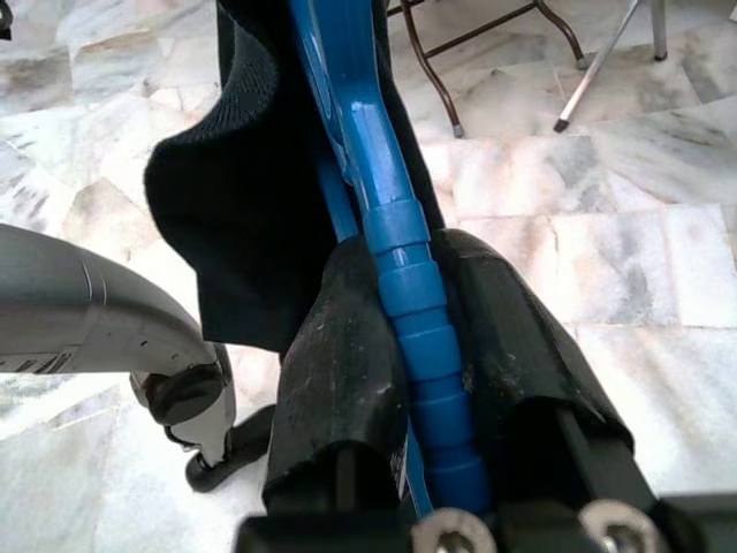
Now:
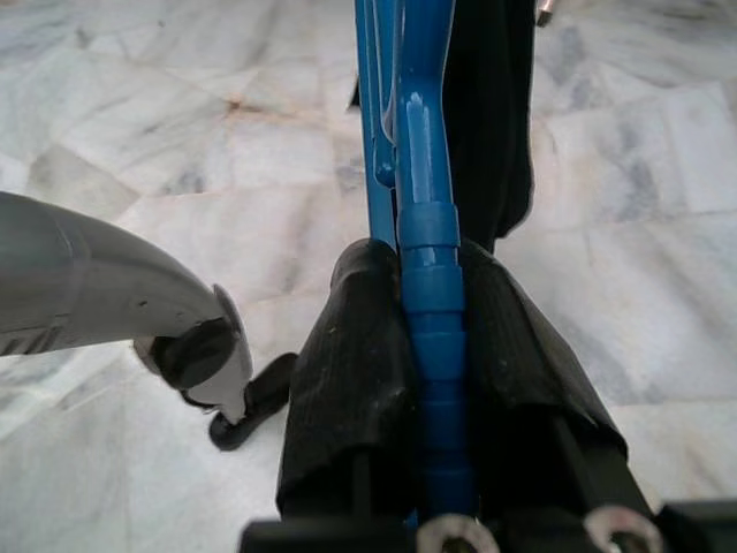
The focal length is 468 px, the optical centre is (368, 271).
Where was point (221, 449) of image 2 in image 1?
[195, 490]
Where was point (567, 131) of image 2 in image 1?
[570, 231]
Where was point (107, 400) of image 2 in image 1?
[98, 423]
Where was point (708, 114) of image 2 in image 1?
[707, 233]
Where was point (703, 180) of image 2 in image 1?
[696, 294]
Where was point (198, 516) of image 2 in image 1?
out of view
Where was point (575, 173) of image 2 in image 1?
[573, 271]
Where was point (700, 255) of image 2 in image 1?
[687, 367]
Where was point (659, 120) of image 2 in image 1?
[659, 232]
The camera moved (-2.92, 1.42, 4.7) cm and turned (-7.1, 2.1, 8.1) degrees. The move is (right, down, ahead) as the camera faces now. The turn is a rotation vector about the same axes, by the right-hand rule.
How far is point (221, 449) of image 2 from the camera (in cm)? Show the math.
In image 1: (195, 490)
Lens distortion: small
Without the rotation = (195, 490) rotated by (7.1, -2.1, -8.1) degrees = (212, 447)
Disparity in x = 212 − 221 = -9 px, too small to triangulate
Depth by eye ≈ 70.1 cm
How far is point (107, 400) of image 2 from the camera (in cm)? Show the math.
In image 1: (98, 423)
Lens distortion: small
Without the rotation = (98, 423) rotated by (7.1, -2.1, -8.1) degrees = (105, 400)
Disparity in x = 105 − 107 = -2 px, too small to triangulate
Depth by eye ≈ 77.0 cm
